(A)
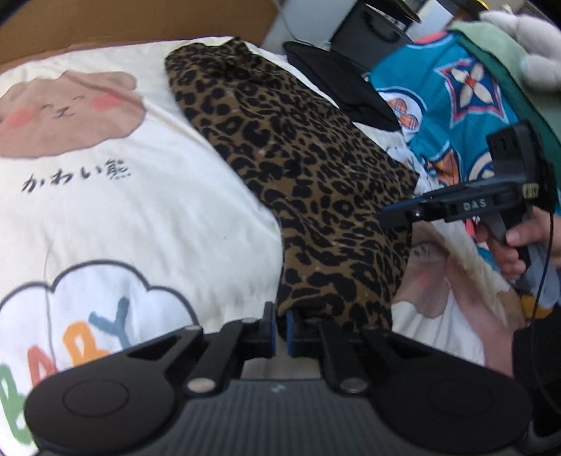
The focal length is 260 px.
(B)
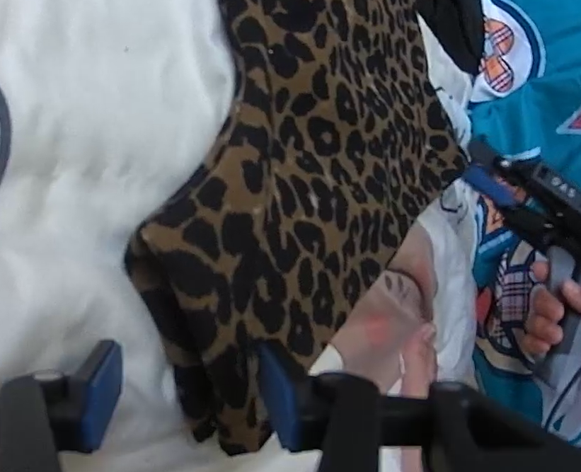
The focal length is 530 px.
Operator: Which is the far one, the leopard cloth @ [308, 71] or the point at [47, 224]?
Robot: The leopard cloth @ [308, 71]
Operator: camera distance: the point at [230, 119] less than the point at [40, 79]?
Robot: Nope
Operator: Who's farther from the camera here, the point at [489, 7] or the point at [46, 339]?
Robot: The point at [489, 7]
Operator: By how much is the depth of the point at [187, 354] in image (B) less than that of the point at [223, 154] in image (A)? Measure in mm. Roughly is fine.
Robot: 39 mm
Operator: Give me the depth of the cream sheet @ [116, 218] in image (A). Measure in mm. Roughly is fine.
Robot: 155 mm
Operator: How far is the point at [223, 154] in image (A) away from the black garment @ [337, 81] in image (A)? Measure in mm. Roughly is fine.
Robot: 374 mm
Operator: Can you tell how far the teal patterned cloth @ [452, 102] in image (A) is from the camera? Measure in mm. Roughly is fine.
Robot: 401 mm
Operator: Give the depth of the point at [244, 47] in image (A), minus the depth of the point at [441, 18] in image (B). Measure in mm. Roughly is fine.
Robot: -174 mm
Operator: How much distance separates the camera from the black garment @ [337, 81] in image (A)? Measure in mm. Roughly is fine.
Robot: 434 mm
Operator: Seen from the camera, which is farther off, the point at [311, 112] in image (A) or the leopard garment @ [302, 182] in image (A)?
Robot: The point at [311, 112] in image (A)
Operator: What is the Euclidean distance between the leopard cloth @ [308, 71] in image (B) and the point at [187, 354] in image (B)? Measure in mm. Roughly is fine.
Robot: 147 mm
